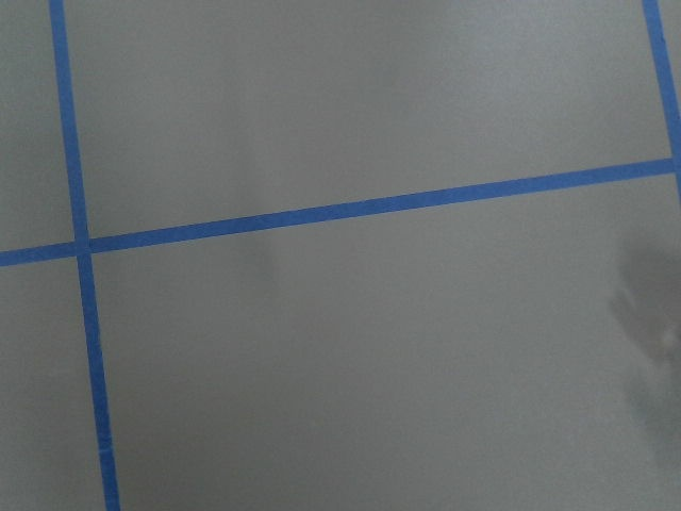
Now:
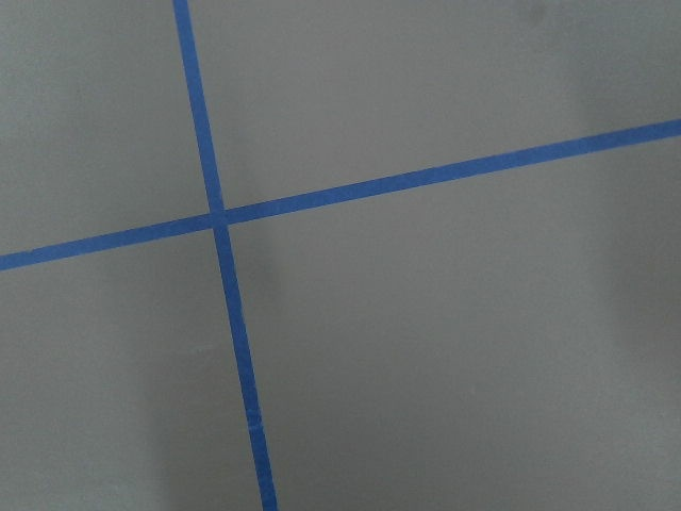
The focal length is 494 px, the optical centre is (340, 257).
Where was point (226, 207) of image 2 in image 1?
[90, 236]
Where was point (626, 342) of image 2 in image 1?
[455, 384]
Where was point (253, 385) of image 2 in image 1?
[106, 410]
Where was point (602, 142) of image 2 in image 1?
[442, 197]
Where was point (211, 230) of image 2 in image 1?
[74, 258]
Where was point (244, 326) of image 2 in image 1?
[100, 352]
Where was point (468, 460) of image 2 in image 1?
[305, 490]
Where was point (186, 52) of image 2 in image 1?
[63, 87]
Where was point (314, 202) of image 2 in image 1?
[174, 237]
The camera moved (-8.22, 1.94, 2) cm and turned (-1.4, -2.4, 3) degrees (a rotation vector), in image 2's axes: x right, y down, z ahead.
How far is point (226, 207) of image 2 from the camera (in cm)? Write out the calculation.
Match in image 1: (90, 236)
Lens distortion: small
Without the rotation = (90, 236) rotated by (1.4, 2.4, -3) degrees = (114, 237)
Shift in x = 114 - 226 = -112 px
Pixels from centre = 114 - 340 = -226 px
Depth = (focal length * move right - pixels from centre * move ahead) / shift = (494 * (-8.22) - (-226) * 2) / (-112) = (-4060.68 - (-452)) / (-112) = -3608.68 / (-112) = 32.2 cm
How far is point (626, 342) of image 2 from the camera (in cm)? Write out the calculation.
Match in image 1: (455, 384)
Lens distortion: small
Without the rotation = (455, 384) rotated by (1.4, 2.4, -3) degrees = (483, 366)
Shift in x = 483 - 626 = -143 px
Pixels from centre = 483 - 340 = 143 px
Depth = (focal length * move right - pixels from centre * move ahead) / shift = (494 * (-8.22) - 143 * 2) / (-143) = (-4060.68 - 286) / (-143) = -4346.68 / (-143) = 30.4 cm
